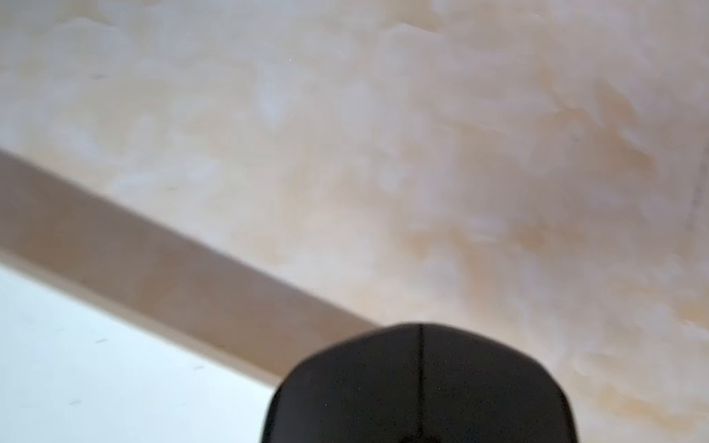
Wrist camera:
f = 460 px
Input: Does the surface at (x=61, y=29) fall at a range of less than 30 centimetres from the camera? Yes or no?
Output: yes
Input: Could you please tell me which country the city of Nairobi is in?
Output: It's in Kenya.
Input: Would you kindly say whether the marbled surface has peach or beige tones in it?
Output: Yes, it does.
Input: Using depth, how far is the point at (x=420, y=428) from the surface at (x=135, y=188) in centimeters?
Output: approx 20.2 centimetres
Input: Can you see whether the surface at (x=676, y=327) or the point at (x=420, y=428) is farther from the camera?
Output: the surface at (x=676, y=327)
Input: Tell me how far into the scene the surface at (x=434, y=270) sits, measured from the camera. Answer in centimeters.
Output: 22.0 centimetres or so.
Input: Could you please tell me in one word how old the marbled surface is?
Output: Unknown
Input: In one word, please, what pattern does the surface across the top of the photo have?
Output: Marbled
